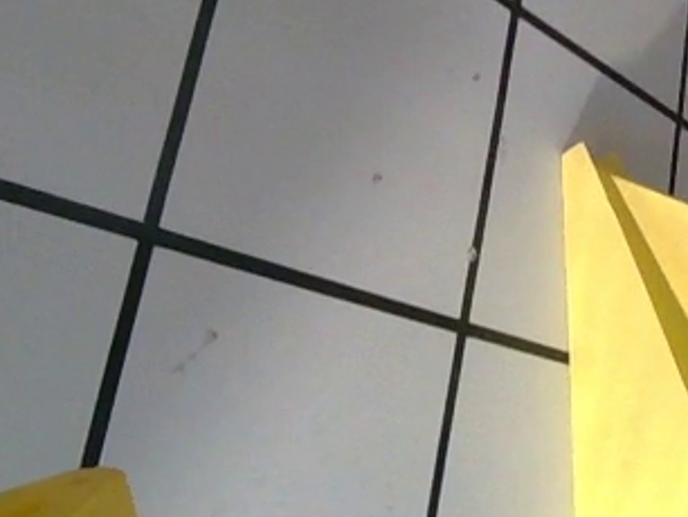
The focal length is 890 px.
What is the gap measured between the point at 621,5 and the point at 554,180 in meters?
0.08

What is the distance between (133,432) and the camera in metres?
0.19

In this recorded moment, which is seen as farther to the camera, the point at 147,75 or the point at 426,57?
the point at 426,57

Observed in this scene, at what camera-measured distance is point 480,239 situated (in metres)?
0.26

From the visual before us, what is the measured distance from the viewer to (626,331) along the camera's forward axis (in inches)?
10.64

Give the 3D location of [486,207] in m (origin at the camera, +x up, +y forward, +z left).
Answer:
(0.015, 0.259, -0.042)

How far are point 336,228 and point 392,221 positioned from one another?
0.02 meters

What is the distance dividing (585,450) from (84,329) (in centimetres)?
16.8

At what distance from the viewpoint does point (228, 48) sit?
20.3 centimetres

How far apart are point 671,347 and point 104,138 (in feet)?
0.57

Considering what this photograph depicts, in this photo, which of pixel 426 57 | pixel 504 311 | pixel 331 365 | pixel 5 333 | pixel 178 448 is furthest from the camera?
pixel 504 311

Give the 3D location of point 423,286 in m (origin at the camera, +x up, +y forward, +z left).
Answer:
(-0.007, 0.243, -0.022)

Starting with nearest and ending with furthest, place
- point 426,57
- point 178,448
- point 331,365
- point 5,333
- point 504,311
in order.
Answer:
point 5,333, point 178,448, point 331,365, point 426,57, point 504,311

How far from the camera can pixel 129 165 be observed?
189 mm

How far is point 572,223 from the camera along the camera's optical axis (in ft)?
0.92

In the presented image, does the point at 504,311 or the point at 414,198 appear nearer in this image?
the point at 414,198

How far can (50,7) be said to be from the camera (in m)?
0.18

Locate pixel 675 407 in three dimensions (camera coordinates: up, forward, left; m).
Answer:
(-0.044, 0.261, -0.099)

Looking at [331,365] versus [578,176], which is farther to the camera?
[578,176]

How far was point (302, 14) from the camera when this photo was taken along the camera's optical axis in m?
0.22

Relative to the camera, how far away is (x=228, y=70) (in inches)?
8.01

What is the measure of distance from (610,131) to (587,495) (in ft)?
0.40
